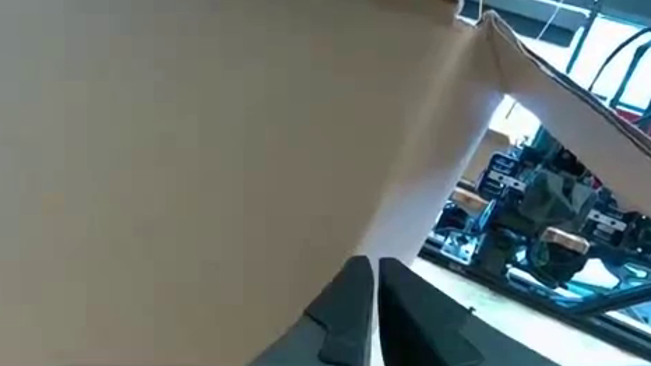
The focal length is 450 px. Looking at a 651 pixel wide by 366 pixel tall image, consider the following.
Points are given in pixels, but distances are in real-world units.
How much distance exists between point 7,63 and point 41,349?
0.388 ft

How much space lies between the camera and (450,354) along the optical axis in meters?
0.061

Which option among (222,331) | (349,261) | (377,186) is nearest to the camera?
(349,261)

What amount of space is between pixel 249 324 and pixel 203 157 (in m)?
0.056

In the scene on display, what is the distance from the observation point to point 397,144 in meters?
0.124

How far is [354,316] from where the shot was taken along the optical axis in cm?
7.3

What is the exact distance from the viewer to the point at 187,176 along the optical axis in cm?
15.0

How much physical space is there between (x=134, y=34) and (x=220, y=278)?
8.7 centimetres

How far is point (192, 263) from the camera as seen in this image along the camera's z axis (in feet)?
0.498

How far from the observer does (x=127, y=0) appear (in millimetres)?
156

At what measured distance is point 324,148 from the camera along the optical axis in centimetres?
13.1

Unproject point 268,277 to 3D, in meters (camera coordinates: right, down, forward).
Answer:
(-0.018, 0.029, 0.141)

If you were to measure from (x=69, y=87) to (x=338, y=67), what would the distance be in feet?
0.348

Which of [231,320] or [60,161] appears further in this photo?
[60,161]

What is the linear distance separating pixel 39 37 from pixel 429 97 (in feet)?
0.486

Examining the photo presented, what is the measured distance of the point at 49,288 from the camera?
18.4 centimetres

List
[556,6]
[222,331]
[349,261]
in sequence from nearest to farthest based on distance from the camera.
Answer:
1. [349,261]
2. [222,331]
3. [556,6]

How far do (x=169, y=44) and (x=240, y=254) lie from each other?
73mm

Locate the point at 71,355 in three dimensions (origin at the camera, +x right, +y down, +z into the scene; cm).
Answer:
(-10.3, 7.0, 18.2)

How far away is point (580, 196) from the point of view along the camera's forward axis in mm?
540

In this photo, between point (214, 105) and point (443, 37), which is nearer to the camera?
point (443, 37)

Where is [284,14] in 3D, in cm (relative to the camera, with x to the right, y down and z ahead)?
(-1.2, -4.9, 13.4)

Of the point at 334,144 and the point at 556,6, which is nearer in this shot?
the point at 334,144
